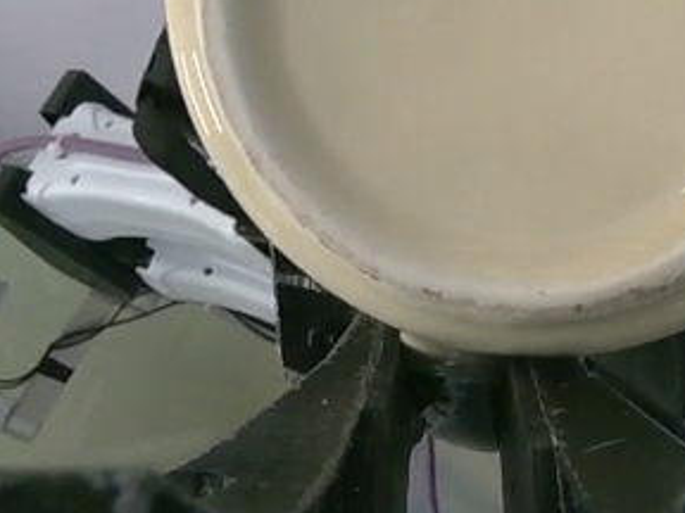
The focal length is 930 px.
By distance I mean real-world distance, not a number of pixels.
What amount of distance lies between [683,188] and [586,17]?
2.1 cm

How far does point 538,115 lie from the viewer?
0.322 feet

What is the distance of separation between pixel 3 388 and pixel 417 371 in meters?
0.856

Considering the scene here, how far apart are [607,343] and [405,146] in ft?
0.105

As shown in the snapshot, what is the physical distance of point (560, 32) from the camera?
96 mm

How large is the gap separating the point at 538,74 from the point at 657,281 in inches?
1.02

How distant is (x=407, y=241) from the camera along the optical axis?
0.341ft

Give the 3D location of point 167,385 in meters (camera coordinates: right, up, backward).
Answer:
(-0.176, -0.131, -0.995)

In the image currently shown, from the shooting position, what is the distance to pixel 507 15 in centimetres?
9.7

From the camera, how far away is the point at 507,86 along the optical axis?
0.098 m

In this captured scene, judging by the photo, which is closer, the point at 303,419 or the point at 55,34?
the point at 303,419

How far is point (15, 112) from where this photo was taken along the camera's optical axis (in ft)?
2.635

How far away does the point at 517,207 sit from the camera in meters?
0.101

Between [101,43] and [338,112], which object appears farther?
[101,43]

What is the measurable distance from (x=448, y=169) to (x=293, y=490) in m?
0.043

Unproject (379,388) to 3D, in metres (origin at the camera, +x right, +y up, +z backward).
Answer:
(0.004, -0.014, -0.101)

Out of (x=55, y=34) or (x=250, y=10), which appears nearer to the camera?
(x=250, y=10)

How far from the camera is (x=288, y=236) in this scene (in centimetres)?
10.6

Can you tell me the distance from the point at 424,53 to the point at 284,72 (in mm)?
16

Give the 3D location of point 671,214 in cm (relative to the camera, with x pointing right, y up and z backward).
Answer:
(3.5, 0.4, -9.6)

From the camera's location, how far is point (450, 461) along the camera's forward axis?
811 millimetres
